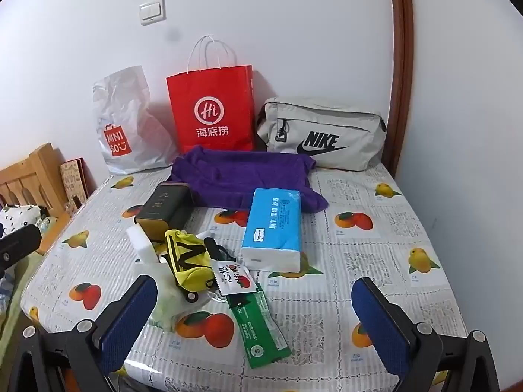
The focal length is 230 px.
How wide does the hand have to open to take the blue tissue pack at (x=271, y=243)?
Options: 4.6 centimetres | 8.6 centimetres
8.6 centimetres

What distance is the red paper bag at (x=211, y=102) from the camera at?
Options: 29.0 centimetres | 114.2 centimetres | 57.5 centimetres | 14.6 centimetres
57.5 centimetres

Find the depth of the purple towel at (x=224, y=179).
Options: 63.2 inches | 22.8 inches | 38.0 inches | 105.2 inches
22.8 inches

